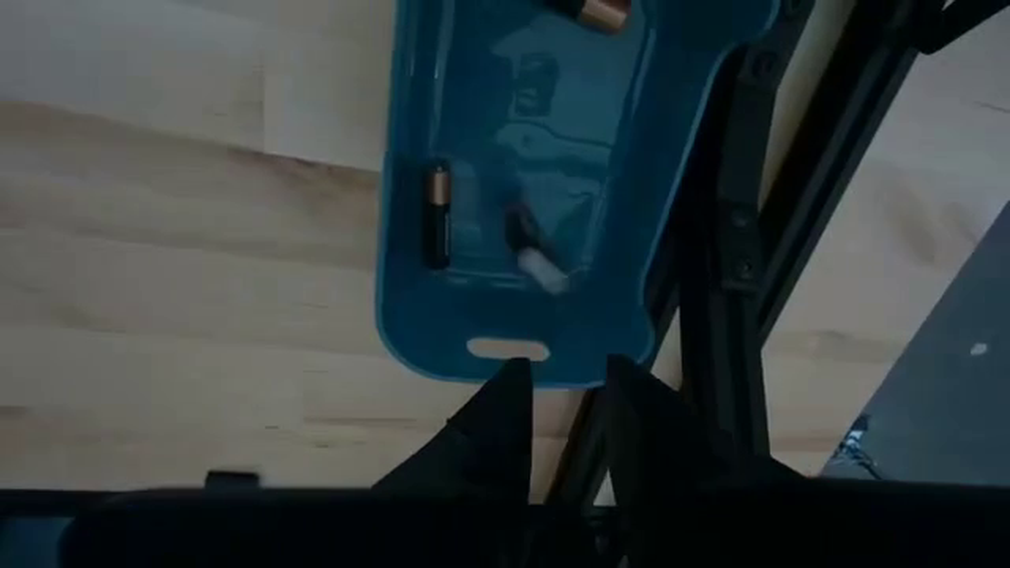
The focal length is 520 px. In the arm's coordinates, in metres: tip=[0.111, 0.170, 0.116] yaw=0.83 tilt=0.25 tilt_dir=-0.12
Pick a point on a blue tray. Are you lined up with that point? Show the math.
Blue tray: pixel (521, 341)
Where the gripper would land: (493, 176)
Gap right in the picture: about 0.006 m
Gap up in the picture: about -0.057 m
Picture right, in the arm's axes = (cos(yaw), sin(yaw)) = (cos(0.83), sin(0.83)) = (0.675, 0.738)
Picture up, in the arm's axes = (-sin(yaw), cos(yaw)) = (-0.738, 0.675)
Move = gap right * picture right + gap up * picture up = 0.006 * (0.675, 0.738) + (-0.057) * (-0.738, 0.675) = (0.046, -0.034) m
New position = tip + move = (0.111, 0.170) + (0.046, -0.034) = (0.157, 0.136) m
Length of the move = sqrt(0.046^2 + (-0.034)^2) = 0.057 m
Lined up (within 0.02 m)? 0.057 >= 0.02, so no
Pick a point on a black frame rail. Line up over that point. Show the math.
Black frame rail: pixel (726, 237)
Where the gripper would land: (493, 176)
Gap right in the picture: about 0.075 m
Gap up in the picture: about -0.007 m
Picture right, in the arm's axes = (cos(yaw), sin(yaw)) = (cos(0.83), sin(0.83)) = (0.675, 0.738)
Picture up, in the arm's axes = (-sin(yaw), cos(yaw)) = (-0.738, 0.675)
Move = gap right * picture right + gap up * picture up = 0.075 * (0.675, 0.738) + (-0.007) * (-0.738, 0.675) = (0.056, 0.051) m
New position = tip + move = (0.111, 0.170) + (0.056, 0.051) = (0.167, 0.221) m
Length of the move = sqrt(0.056^2 + 0.051^2) = 0.076 m
Lined up to begin with (within 0.02 m)? 0.076 >= 0.02, so no
